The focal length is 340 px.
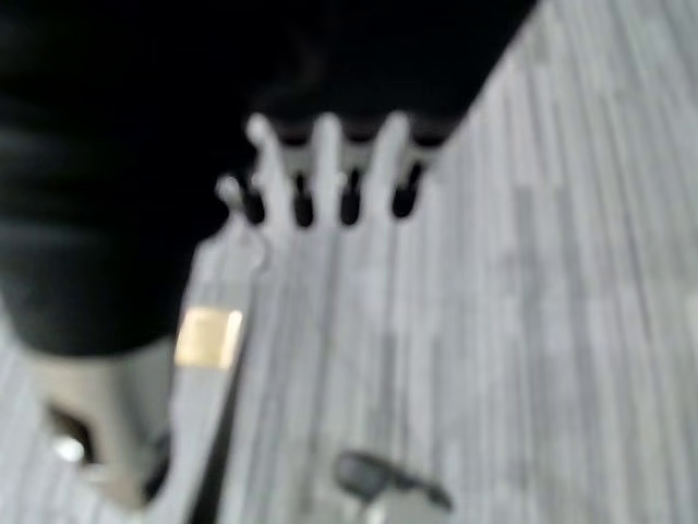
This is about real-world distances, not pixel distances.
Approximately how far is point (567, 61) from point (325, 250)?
700 mm

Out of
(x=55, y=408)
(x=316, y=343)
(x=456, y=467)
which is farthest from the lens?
(x=316, y=343)

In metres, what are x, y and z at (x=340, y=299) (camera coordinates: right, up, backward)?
(0.016, -0.041, -0.670)

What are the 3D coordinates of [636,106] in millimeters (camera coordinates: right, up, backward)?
(630, 357, -708)

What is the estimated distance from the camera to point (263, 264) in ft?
2.375

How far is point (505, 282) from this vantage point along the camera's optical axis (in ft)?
2.063

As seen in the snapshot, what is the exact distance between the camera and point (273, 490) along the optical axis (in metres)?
0.570

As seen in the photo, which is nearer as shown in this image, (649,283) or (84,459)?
(84,459)

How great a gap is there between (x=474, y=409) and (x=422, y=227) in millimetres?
347

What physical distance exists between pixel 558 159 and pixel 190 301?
811 millimetres

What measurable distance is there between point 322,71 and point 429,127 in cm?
3.4

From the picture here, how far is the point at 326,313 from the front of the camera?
66.4 centimetres

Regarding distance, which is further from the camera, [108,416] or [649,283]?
[649,283]

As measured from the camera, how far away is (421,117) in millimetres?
82

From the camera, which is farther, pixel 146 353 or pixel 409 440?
pixel 409 440

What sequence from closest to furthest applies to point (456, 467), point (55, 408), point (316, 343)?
point (55, 408) → point (456, 467) → point (316, 343)

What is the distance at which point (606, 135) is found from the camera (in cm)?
69.6

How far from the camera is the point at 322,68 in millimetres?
67

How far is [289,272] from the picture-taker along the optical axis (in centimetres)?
71.2

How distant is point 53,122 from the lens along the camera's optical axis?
2.37 inches

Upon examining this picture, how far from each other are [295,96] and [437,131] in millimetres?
41

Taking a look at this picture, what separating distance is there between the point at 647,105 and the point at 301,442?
957 mm

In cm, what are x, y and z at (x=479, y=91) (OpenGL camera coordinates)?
(3.2, 4.1, -7.6)
